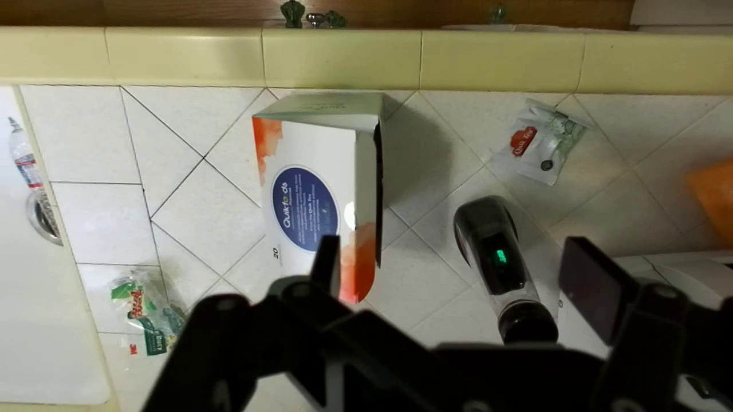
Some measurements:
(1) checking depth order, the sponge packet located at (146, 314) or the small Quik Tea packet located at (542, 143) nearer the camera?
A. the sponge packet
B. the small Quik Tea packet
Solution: B
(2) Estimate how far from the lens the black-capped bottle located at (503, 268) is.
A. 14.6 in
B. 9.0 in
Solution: A
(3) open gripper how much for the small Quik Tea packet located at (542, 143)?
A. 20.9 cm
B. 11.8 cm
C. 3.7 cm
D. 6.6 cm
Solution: D
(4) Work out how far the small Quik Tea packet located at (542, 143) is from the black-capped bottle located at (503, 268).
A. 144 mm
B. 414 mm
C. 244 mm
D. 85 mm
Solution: A
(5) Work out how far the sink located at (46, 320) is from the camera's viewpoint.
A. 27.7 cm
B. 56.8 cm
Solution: B
